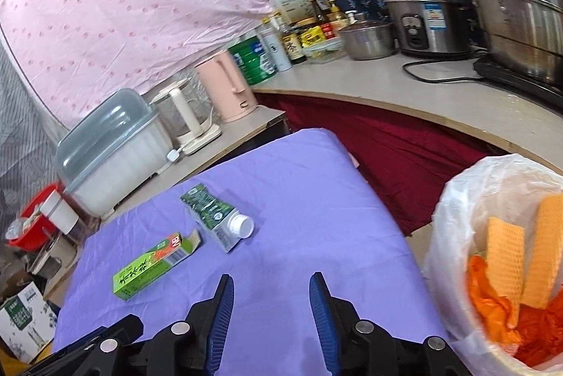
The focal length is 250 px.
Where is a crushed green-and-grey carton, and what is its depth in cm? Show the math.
Location: (216, 214)
Edges: (203, 227), (228, 203)
Size in pixels = sqrt((228 - 203)^2 + (227 - 203)^2) = 35 px
Physical size ≈ 4.3 cm
Depth = focal length * physical size / size in pixels = 250 * 4.3 / 35 = 30.7 cm
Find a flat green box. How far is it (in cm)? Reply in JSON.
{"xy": [150, 267], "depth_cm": 32.4}
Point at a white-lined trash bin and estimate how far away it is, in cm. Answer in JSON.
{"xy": [452, 232], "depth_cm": 16.8}
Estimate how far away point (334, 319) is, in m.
0.084
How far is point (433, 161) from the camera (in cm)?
43.1
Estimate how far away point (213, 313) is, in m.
0.088
